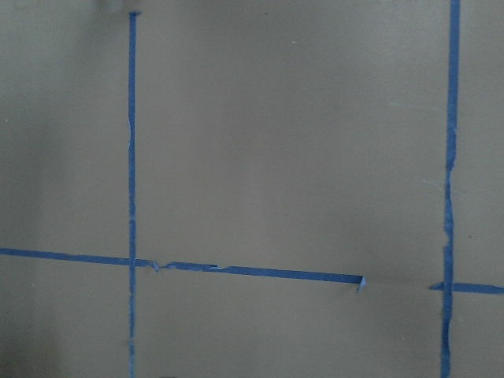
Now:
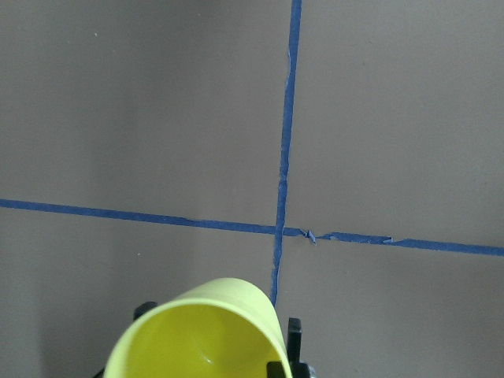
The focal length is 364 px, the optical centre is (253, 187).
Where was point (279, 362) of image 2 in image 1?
out of view
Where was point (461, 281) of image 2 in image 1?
[281, 304]
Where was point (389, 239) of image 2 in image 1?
[216, 266]
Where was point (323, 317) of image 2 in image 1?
[171, 340]
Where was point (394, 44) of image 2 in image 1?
[203, 108]
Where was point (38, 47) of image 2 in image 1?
out of view
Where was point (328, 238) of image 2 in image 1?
[169, 267]
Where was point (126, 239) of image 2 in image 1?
[24, 273]
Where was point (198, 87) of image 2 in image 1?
[70, 151]
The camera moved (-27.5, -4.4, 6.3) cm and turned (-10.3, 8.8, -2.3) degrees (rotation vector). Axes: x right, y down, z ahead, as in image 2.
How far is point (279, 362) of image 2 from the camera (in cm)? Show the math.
Match in image 1: out of view, so can't triangulate
Depth ≈ 17.0 cm
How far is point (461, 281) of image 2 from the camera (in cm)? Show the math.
Match in image 1: (281, 304)
Lens distortion: small
With the camera's turn undone = (281, 304) rotated by (10.3, -8.8, 2.3) degrees = (222, 235)
Shift in x = 222 - 461 = -239 px
Pixels from centre = 222 - 253 = -31 px
Depth = (focal length × move right - pixels from centre × move ahead) / shift = (364 × (-27.5) - (-31) × 6.3) / (-239) = (-10010 - (-195.3)) / (-239) = -9814.7 / (-239) = 41.1 cm
